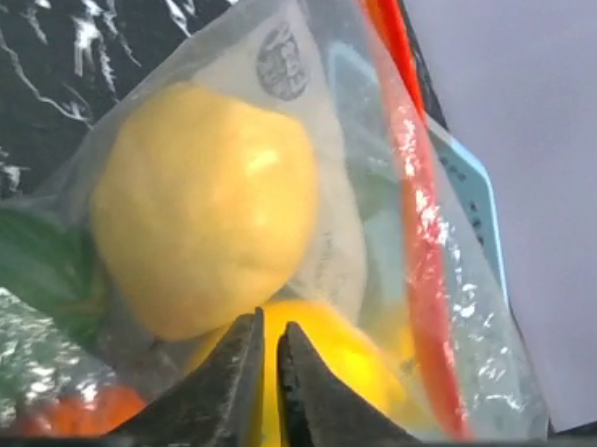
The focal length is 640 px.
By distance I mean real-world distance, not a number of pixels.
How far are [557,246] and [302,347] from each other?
663mm

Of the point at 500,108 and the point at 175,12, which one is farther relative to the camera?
the point at 500,108

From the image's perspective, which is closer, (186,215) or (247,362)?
(247,362)

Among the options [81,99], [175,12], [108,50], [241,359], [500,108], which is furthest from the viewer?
[500,108]

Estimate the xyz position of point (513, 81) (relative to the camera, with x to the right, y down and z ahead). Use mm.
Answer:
(240, -158, 721)

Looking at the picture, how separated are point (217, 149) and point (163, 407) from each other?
10.2cm

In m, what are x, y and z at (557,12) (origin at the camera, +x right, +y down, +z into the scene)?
(0.276, -0.225, 0.692)

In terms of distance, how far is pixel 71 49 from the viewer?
320 millimetres

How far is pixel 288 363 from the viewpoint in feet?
0.362

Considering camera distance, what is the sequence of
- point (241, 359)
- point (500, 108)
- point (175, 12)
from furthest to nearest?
point (500, 108) → point (175, 12) → point (241, 359)

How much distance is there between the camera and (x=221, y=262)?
0.176 meters

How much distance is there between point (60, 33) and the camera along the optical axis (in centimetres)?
31.7

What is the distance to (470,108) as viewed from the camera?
2.460 feet

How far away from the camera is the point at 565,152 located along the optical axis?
2.302 ft

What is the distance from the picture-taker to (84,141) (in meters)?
0.295

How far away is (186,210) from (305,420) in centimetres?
10.1

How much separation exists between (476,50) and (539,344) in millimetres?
348

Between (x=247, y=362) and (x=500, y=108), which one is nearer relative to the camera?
(x=247, y=362)

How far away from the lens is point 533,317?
740mm

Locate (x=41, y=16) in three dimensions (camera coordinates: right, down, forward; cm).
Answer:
(-12.7, -10.2, 31.1)

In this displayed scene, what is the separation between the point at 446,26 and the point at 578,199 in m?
0.250

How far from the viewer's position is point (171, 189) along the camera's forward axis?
0.586 ft

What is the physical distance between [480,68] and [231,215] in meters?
0.633
